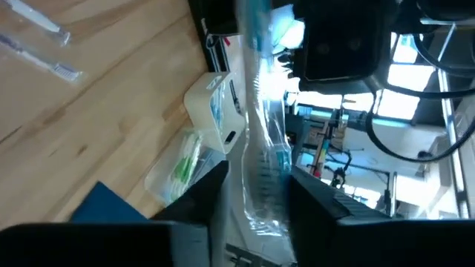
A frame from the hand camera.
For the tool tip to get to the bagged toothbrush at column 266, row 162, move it 0 cm right, 1 cm up and 1 cm back.
